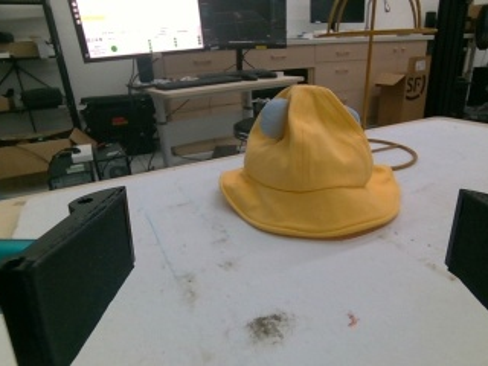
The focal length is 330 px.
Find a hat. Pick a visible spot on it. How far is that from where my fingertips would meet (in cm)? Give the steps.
Where the fingertips would meet: pixel (284, 204), depth: about 11.4 cm
Hat: pixel (310, 166), depth: about 30.5 cm
Ahead = object depth - fingertip depth = 30.5 - 11.4 = 19.1 cm
Right of the fingertips: about 4.0 cm
Down from the fingertips: about -2.2 cm
Straight-line distance = sqrt(ahead^2 + right^2 + down^2) = sqrt(19.1^2 + 4.0^2 + (-2.2)^2) = 19.6 cm
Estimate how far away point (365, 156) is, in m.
0.328
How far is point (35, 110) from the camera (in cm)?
265.3
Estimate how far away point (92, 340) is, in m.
0.208
